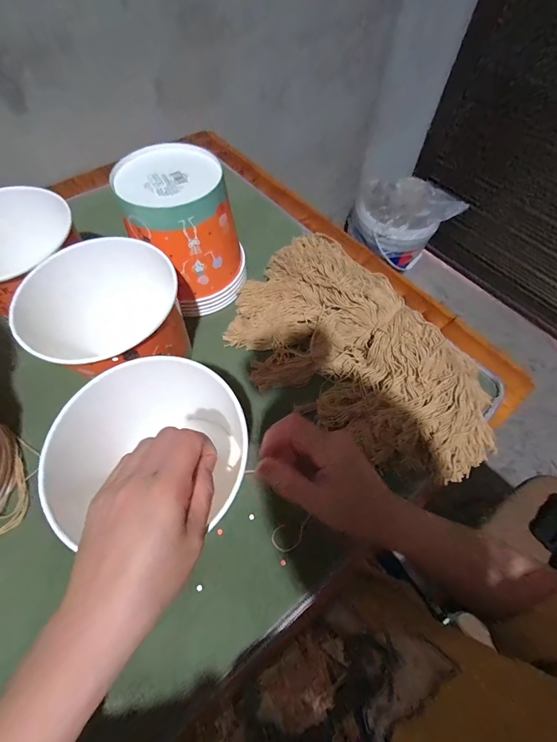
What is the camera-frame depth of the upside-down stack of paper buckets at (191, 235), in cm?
43.7
